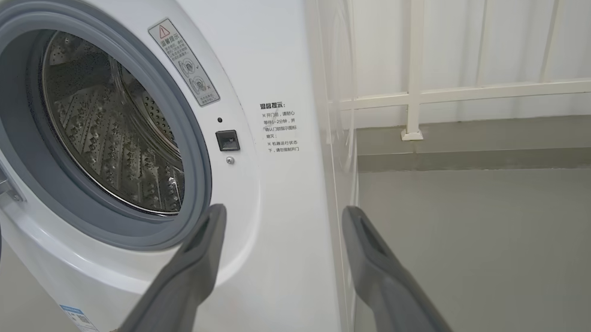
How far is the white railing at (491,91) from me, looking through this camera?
78.1 cm

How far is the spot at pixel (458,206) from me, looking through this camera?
71.8 cm

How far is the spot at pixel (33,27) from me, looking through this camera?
25.6 cm

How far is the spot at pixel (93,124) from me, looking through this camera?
51.6 cm

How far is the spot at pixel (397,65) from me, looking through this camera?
79.2 cm

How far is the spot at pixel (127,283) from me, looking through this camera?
42.8 cm

